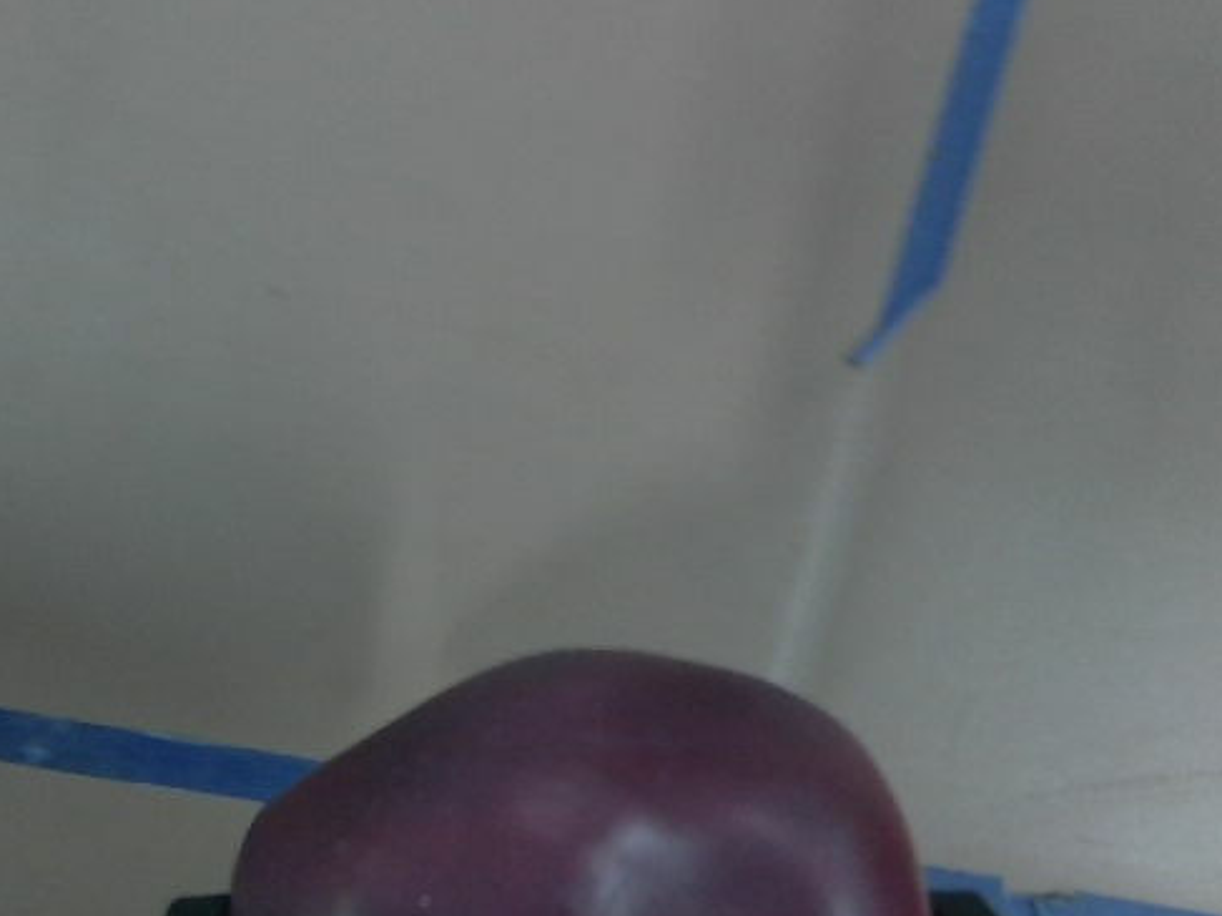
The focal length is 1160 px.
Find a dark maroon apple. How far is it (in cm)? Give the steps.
Location: (608, 877)
Endpoints: (234, 878), (919, 878)
Size in pixels = 919 - 234 = 685 px
Real size: about 8.8 cm
Depth = focal length * real size / size in pixels = 1160 * 8.8 / 685 = 14.9 cm
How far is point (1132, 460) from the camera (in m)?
0.226
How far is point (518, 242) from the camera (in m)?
0.208
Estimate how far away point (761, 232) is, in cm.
21.2
